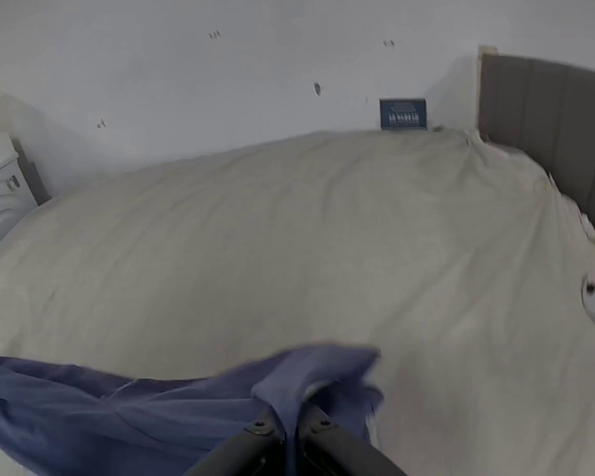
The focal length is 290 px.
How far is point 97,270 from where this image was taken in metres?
0.510

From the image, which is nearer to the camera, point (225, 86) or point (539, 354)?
point (539, 354)

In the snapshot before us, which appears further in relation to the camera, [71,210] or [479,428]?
[71,210]

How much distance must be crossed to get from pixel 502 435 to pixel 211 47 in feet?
4.196

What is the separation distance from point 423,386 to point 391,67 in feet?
3.441

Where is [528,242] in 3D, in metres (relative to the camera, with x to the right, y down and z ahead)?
(0.353, -0.006, 0.363)

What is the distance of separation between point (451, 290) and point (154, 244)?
0.530 m

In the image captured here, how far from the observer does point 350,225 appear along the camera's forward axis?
0.486m

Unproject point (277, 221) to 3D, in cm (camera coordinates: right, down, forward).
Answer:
(-3.7, -3.1, 53.5)

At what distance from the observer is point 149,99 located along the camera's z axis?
41.80 inches

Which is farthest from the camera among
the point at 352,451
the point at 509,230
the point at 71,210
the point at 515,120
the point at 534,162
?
the point at 71,210

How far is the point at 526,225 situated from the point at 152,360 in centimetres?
59.9

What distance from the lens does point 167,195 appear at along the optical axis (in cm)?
76.7

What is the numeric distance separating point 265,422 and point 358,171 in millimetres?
650

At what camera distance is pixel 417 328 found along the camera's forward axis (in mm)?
299

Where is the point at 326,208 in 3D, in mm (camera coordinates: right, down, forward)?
(54, -55, 546)

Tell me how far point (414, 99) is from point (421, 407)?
3.488 ft

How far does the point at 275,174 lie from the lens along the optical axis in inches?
28.98

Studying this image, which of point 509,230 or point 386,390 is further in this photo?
point 509,230

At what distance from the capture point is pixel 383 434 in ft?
0.701

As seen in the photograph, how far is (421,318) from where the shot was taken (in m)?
0.308

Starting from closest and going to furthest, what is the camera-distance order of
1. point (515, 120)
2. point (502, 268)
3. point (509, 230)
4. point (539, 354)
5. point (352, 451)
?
point (352, 451), point (539, 354), point (502, 268), point (509, 230), point (515, 120)

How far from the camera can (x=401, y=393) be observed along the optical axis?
0.243 m
